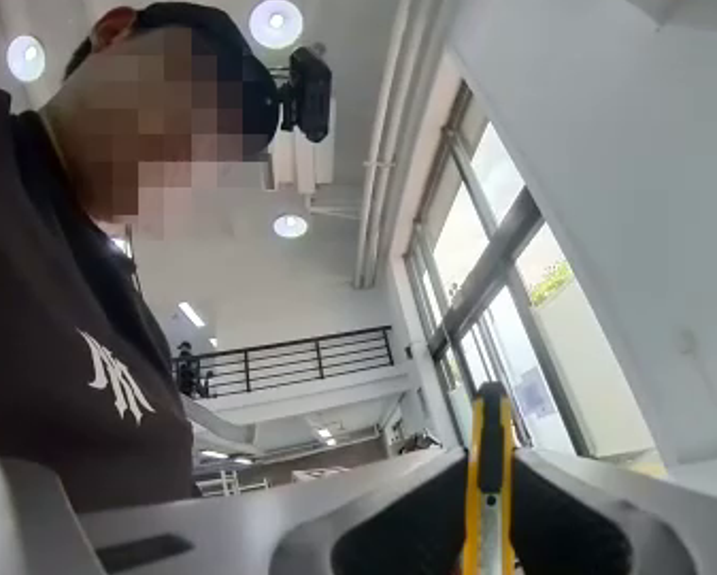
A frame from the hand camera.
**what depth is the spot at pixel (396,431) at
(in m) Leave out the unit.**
6.9

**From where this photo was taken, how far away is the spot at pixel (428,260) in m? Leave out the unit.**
4.7

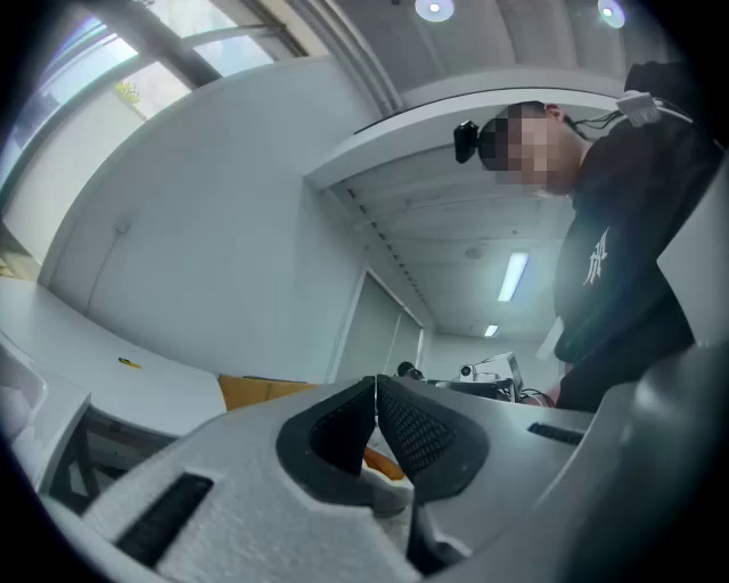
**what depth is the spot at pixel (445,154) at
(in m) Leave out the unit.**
1.1

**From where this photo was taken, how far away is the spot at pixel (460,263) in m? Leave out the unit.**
2.3

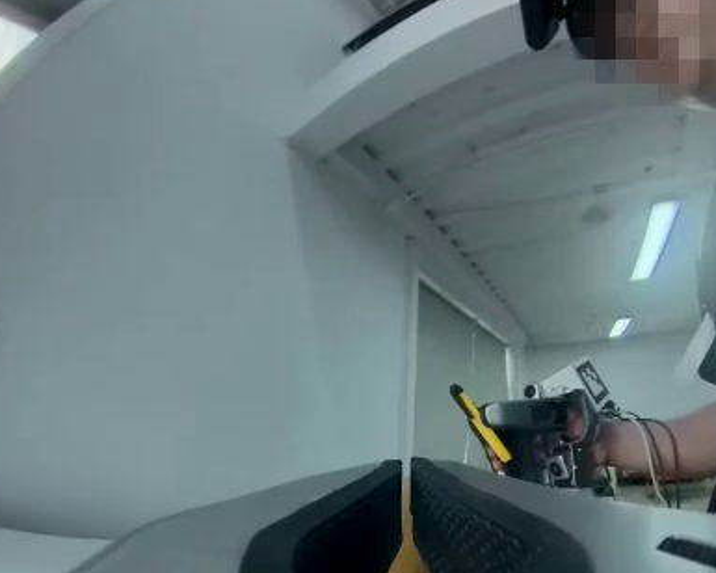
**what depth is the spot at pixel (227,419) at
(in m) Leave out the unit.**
0.9

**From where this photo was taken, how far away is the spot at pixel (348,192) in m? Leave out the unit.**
1.7

